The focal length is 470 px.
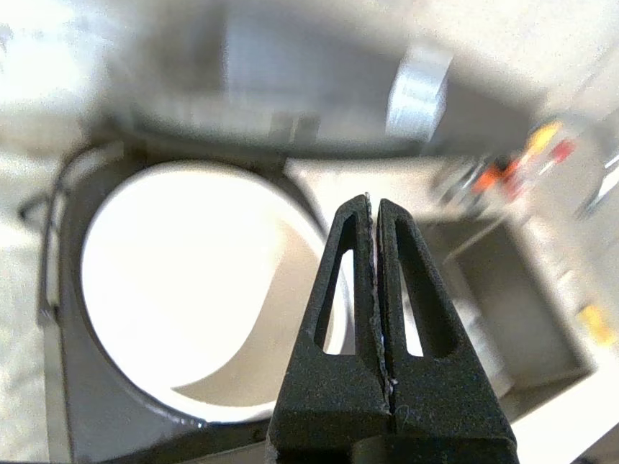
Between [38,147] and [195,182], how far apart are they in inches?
8.08

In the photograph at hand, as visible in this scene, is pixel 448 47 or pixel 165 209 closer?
pixel 165 209

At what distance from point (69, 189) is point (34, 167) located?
0.142 meters

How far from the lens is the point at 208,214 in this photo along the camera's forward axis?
0.509 meters

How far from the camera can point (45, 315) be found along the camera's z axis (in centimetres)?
36.5

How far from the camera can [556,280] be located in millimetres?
1015

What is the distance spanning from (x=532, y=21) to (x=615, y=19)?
174mm

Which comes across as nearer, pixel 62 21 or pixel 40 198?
pixel 62 21

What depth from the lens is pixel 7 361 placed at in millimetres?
436

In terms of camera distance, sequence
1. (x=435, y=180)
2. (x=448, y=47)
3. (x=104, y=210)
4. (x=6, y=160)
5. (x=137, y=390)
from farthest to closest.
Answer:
1. (x=435, y=180)
2. (x=448, y=47)
3. (x=6, y=160)
4. (x=104, y=210)
5. (x=137, y=390)

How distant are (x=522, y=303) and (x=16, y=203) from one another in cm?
99.1

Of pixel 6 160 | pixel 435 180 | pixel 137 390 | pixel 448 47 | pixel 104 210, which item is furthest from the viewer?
pixel 435 180

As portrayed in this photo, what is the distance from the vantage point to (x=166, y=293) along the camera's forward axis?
0.514m

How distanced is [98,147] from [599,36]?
0.767 m

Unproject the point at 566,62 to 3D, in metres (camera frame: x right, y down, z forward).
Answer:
(0.438, -0.288, 0.783)

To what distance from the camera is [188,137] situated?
1.376 feet

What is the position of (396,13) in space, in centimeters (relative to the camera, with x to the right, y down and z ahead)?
(10.4, -26.1, 55.6)

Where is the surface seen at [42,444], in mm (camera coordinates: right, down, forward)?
(-236, 189, 416)

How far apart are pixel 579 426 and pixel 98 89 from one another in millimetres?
931

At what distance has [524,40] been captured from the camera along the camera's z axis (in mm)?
689

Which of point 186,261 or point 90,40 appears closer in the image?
point 90,40

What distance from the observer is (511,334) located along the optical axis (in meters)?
1.080

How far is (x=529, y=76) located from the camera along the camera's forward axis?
779mm
